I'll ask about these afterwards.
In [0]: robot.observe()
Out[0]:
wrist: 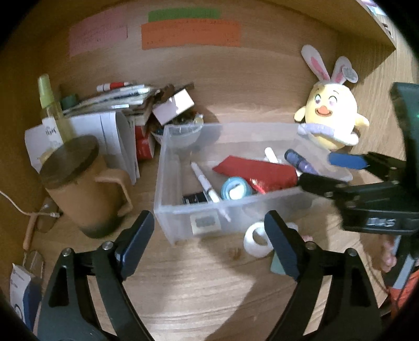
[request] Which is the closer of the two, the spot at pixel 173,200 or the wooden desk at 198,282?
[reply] The wooden desk at 198,282.
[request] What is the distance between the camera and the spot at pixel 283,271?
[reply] 141 mm.
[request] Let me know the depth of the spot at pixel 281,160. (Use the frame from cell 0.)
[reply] 305 mm.
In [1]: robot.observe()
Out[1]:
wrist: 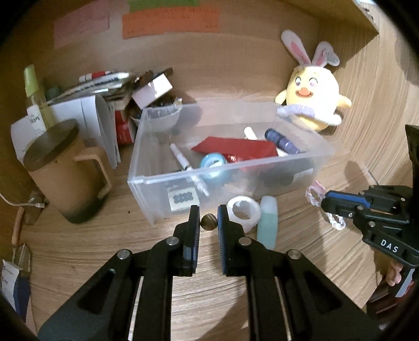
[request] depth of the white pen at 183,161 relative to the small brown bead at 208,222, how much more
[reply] 100 mm.
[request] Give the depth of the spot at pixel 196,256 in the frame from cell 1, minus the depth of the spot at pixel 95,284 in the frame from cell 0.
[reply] -48 mm.
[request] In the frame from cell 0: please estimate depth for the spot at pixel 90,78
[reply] 239 mm.
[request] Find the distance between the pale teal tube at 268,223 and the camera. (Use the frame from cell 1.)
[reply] 168 mm.
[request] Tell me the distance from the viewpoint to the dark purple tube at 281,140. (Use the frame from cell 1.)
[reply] 266 mm.
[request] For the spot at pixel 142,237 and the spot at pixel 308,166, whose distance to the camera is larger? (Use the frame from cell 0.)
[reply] The spot at pixel 308,166.
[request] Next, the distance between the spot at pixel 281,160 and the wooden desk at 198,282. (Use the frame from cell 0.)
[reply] 267 mm.
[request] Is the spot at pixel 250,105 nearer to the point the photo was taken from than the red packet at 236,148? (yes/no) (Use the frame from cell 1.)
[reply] No.
